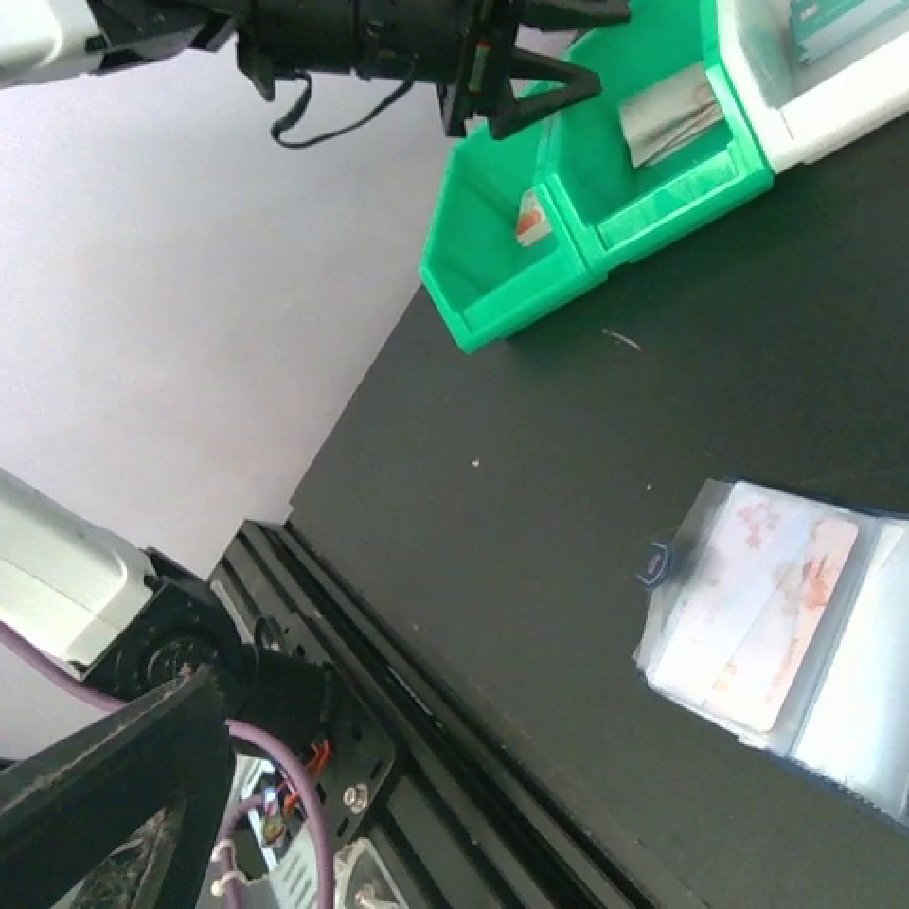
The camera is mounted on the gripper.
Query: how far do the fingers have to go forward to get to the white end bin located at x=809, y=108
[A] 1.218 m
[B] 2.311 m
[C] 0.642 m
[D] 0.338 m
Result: [D]
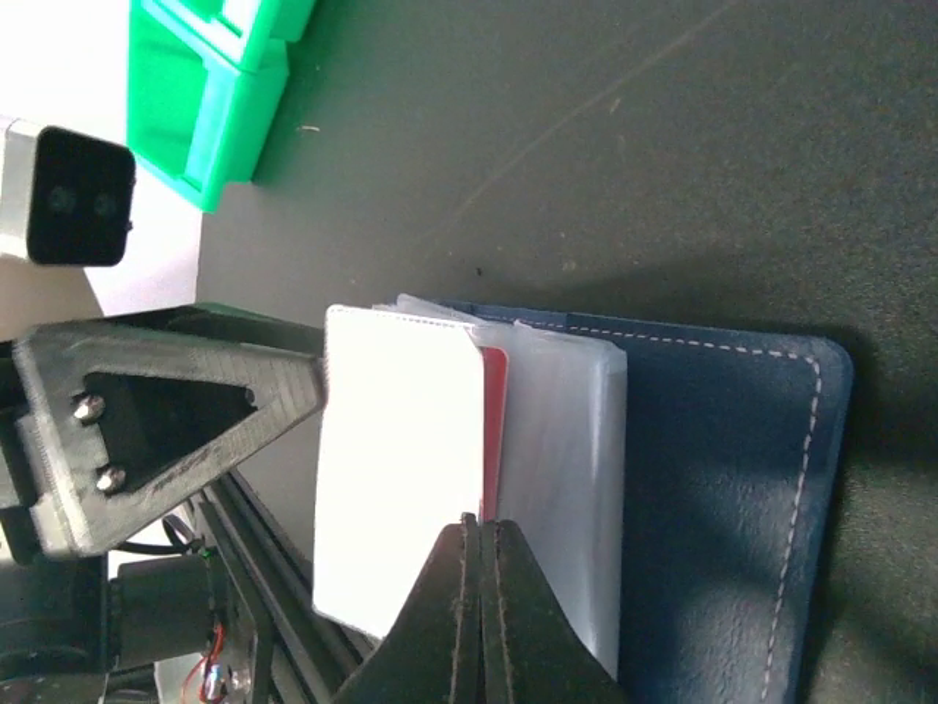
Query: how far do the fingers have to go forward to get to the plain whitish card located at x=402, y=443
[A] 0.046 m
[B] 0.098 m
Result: [A]
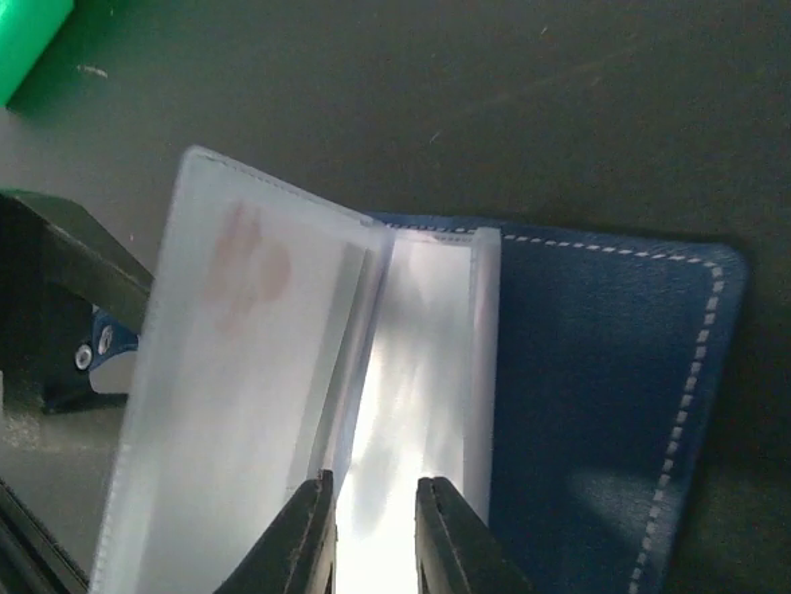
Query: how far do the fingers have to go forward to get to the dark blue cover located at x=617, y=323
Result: 0.024 m
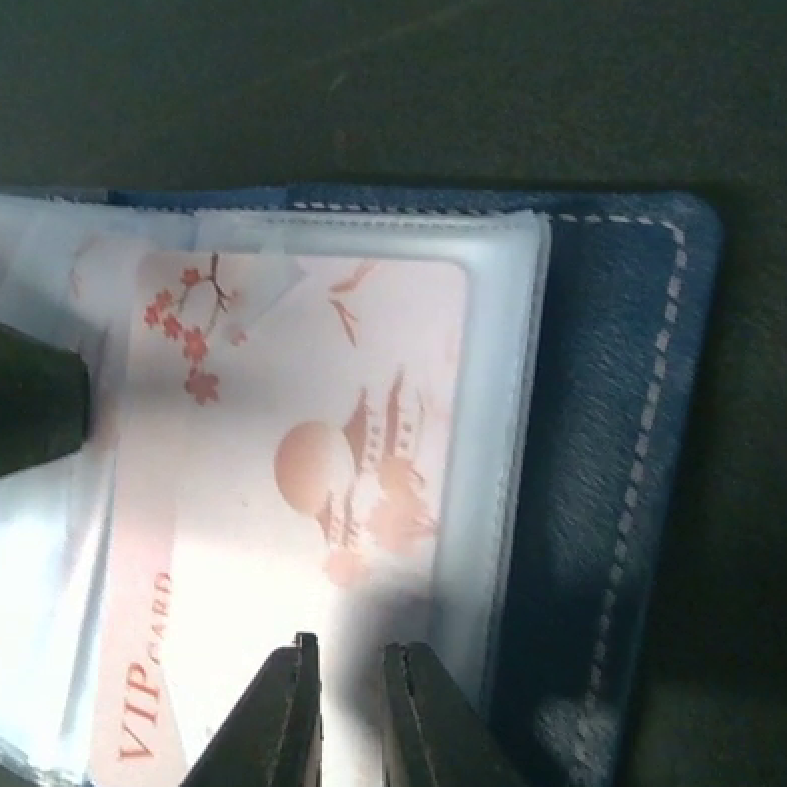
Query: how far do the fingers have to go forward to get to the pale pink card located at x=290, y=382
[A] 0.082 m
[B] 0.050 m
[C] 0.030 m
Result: [C]
